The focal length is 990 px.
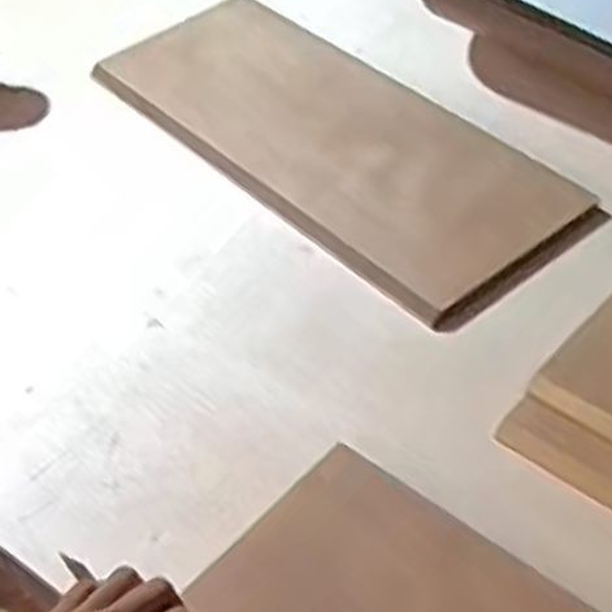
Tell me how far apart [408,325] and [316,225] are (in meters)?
0.190

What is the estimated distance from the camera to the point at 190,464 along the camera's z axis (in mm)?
844

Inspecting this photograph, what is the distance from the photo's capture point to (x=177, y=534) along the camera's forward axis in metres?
0.796

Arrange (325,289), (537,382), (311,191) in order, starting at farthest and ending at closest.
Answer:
(311,191) > (325,289) > (537,382)

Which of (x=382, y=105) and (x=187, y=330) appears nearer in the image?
(x=187, y=330)

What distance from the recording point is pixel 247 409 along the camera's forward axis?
871 mm

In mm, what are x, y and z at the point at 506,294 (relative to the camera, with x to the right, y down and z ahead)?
(197, -10, 993)

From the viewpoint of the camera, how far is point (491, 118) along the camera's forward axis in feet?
4.140

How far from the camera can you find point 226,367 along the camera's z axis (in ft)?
2.953

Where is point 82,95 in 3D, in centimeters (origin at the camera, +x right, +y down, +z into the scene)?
(-28.0, -26.1, 126.1)

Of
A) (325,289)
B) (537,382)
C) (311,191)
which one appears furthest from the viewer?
(311,191)

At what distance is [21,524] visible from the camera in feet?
2.686

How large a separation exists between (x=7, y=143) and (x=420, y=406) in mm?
636

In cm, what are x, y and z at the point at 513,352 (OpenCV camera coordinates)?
(19.6, 4.6, 94.7)

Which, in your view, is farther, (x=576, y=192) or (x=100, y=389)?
(x=576, y=192)

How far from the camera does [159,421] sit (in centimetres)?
87.2

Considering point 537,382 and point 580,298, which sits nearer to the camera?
point 537,382

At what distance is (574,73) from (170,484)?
0.707 meters

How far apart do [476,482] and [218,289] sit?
320 mm

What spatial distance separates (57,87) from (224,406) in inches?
22.67

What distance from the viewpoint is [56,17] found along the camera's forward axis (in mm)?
1292

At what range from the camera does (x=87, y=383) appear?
2.959ft

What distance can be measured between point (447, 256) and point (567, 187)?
0.145 meters
